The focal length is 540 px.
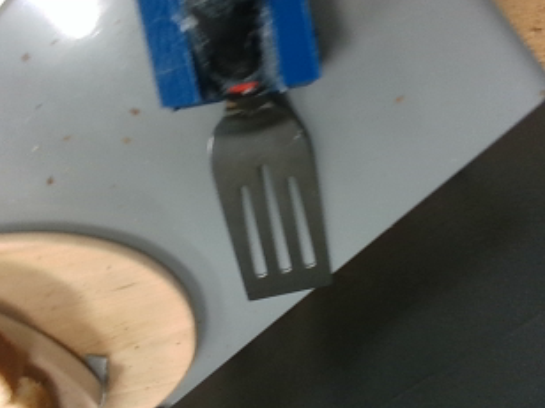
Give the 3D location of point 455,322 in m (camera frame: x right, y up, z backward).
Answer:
(0.128, -0.083, -0.379)

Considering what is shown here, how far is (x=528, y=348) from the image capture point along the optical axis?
0.334 meters

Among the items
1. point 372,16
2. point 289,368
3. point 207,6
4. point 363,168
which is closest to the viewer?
point 207,6

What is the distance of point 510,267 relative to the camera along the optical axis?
37.4 cm

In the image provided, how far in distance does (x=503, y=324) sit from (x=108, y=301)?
255 millimetres

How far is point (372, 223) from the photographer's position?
24.6cm

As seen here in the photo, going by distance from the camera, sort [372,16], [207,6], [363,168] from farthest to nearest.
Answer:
[363,168] → [372,16] → [207,6]

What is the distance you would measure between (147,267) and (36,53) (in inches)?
3.69

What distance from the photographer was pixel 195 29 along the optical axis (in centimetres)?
15.9

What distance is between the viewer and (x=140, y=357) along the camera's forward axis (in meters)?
0.250

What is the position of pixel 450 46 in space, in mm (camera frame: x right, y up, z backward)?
(70, 62, -213)

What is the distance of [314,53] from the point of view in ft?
0.527

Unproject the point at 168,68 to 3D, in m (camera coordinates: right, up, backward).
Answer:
(-0.031, 0.041, -0.161)

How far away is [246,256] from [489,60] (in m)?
0.132

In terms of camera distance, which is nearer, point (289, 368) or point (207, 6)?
point (207, 6)

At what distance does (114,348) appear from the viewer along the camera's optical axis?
0.246 meters

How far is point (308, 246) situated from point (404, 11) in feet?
0.352

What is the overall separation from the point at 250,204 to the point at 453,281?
0.730ft

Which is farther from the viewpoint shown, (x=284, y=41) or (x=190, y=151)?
(x=190, y=151)

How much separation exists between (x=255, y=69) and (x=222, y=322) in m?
0.139

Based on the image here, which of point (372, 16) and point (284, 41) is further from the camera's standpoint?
point (372, 16)

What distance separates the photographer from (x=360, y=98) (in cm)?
21.8

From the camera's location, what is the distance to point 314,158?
22.7 centimetres
